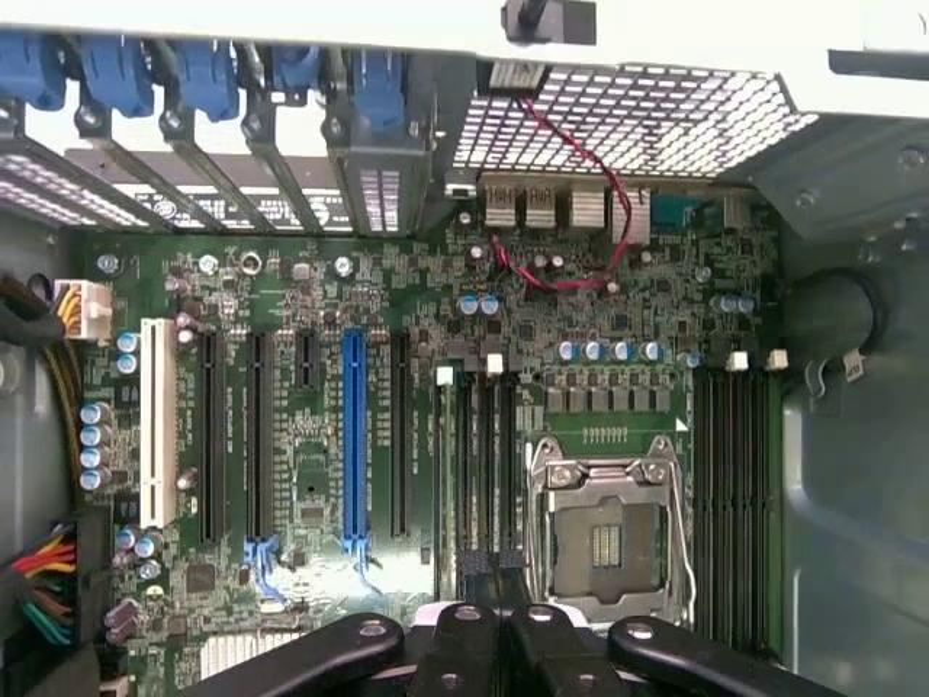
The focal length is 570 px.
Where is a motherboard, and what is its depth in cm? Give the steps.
Position in the image: (382, 413)
Endpoints: (96, 465), (693, 425)
Span in pixels = √((693 - 96)² + (465 - 425)²) = 598 px
Actual span ≈ 26.9 cm
Distance = focal length × actual span / span in pixels = 570 × 26.9 / 598 = 25.6 cm
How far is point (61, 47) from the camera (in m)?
0.131
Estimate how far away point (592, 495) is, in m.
0.261
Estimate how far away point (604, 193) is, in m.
0.247
